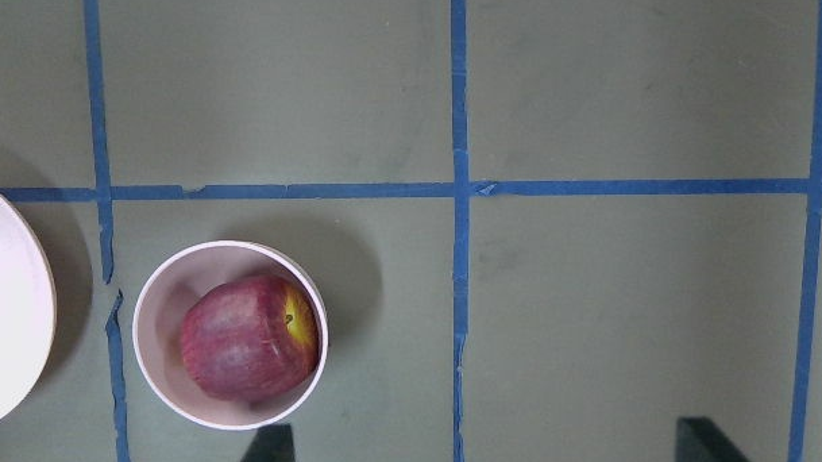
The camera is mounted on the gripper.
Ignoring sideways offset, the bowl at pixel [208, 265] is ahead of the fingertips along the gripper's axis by twenty-five centimetres.
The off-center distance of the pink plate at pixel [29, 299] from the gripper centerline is twenty-nine centimetres to the left.
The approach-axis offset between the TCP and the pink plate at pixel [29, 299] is twenty-six centimetres.
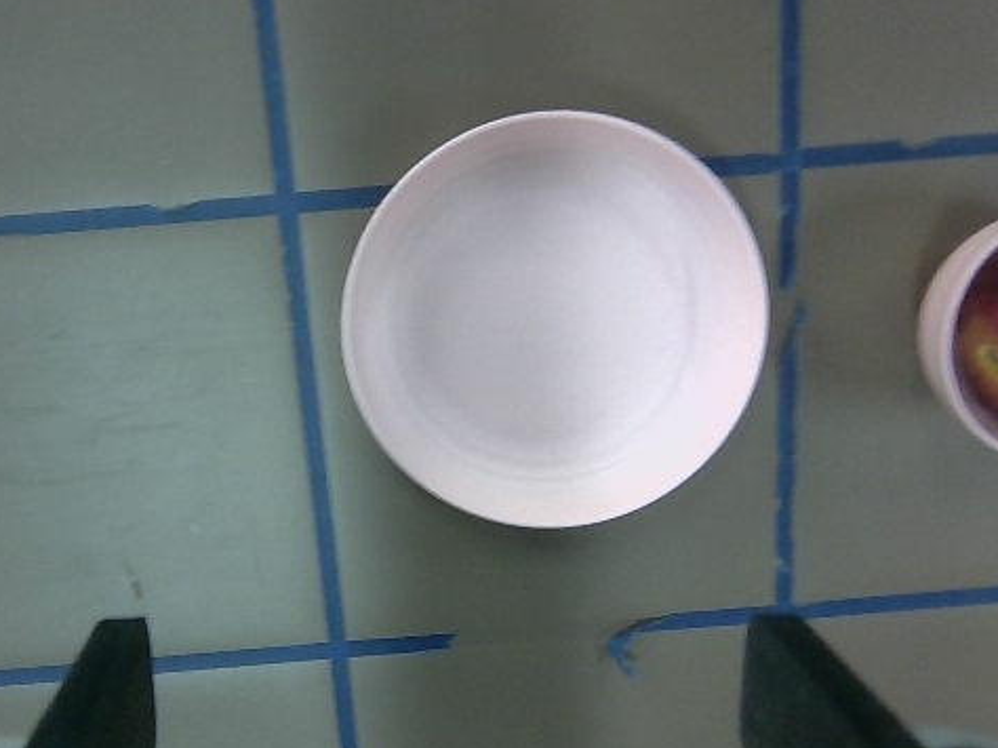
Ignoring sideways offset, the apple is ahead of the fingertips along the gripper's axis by thirty-one centimetres.
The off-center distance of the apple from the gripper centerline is twenty-seven centimetres to the right.
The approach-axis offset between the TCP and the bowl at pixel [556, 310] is thirty-three centimetres.
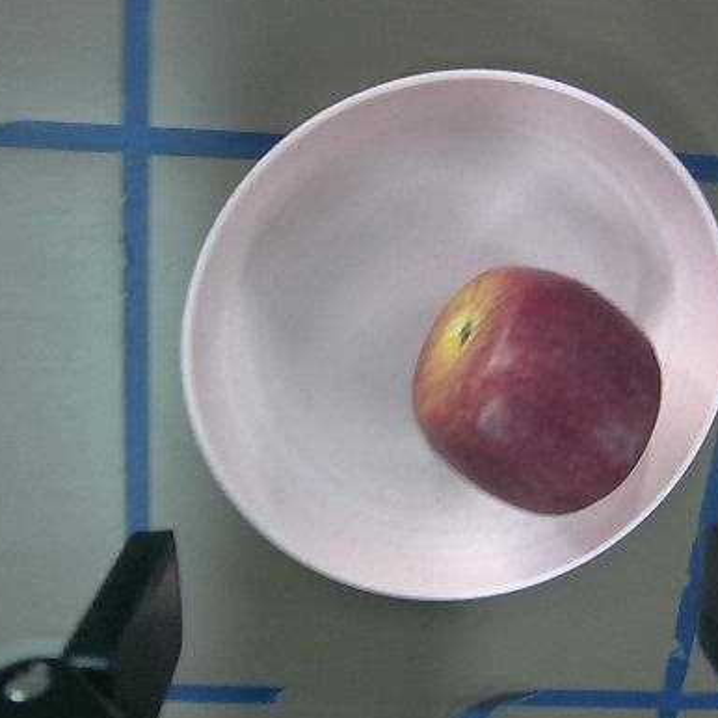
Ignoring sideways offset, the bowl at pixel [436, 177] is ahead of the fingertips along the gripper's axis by seventeen centimetres.
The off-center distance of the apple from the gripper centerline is three centimetres to the right.
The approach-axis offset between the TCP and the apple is eleven centimetres.
